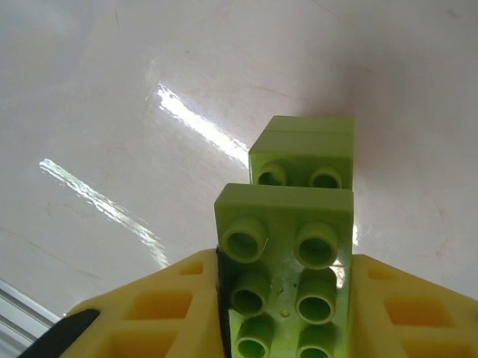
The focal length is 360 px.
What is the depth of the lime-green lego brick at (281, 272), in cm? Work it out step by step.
True size ≈ 2.9 cm
Edge pixels: (225, 272), (350, 272)
Size in pixels = 350 - 225 = 125 px
Distance from the camera = focal length * true size / size in pixels = 360 * 2.9 / 125 = 8.4 cm
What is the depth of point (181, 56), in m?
0.181
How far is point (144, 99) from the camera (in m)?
0.193
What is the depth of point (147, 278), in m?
0.075
